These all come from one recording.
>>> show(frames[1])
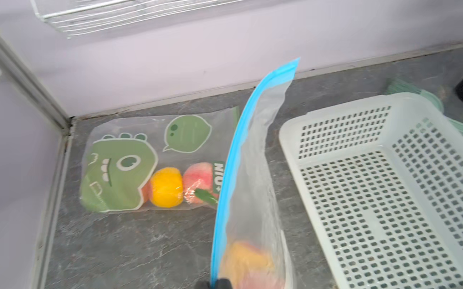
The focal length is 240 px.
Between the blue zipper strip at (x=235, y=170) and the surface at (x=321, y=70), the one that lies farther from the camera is the surface at (x=321, y=70).
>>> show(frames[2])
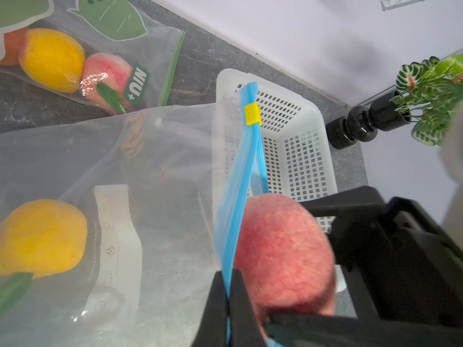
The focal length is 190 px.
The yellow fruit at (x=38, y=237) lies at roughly 0.198 meters from the camera.
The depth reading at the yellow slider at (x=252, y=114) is 0.120 meters.
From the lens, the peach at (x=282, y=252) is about 0.094 meters away.
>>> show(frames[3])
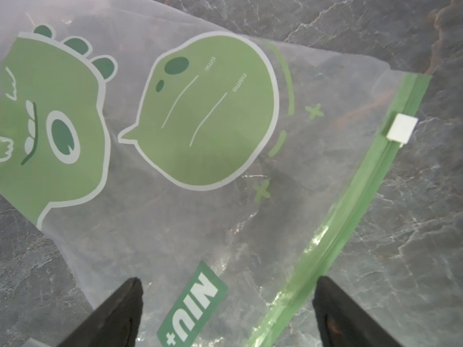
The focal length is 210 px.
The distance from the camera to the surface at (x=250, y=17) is 0.194 meters.
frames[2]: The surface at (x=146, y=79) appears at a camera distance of 0.297 meters.
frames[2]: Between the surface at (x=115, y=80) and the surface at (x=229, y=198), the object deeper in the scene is the surface at (x=115, y=80).
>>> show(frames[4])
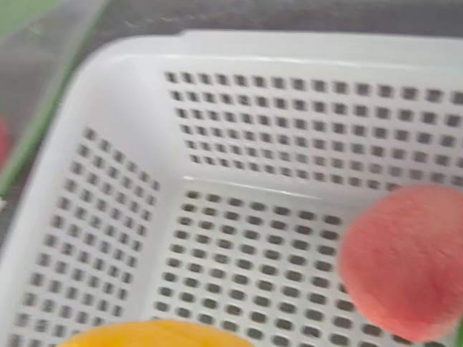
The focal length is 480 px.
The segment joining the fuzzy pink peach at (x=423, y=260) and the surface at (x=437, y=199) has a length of 0.031 meters.
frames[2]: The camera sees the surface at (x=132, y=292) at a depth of 0.271 meters.
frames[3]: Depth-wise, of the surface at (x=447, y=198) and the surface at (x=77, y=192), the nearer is the surface at (x=447, y=198).
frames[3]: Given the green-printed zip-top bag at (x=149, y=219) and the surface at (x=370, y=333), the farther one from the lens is the green-printed zip-top bag at (x=149, y=219).
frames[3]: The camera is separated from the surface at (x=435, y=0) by 0.163 meters.
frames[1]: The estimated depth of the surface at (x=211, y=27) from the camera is 0.546 meters.
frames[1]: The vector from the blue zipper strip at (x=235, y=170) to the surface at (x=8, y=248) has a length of 0.560 meters.
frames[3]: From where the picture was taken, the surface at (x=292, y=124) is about 0.175 meters away.
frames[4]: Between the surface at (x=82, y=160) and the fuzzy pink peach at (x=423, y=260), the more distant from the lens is the surface at (x=82, y=160).
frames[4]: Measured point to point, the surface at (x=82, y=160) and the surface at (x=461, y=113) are 0.196 meters apart.
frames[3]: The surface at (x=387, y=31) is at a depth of 0.168 meters.
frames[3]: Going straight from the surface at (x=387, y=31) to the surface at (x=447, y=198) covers 0.124 meters.
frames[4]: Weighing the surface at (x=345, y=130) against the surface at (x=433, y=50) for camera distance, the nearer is the surface at (x=433, y=50).
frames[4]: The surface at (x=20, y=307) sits 0.237 meters from the camera.
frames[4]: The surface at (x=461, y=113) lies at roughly 0.245 meters from the camera.
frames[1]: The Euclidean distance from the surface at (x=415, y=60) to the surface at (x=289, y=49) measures 0.320 meters.
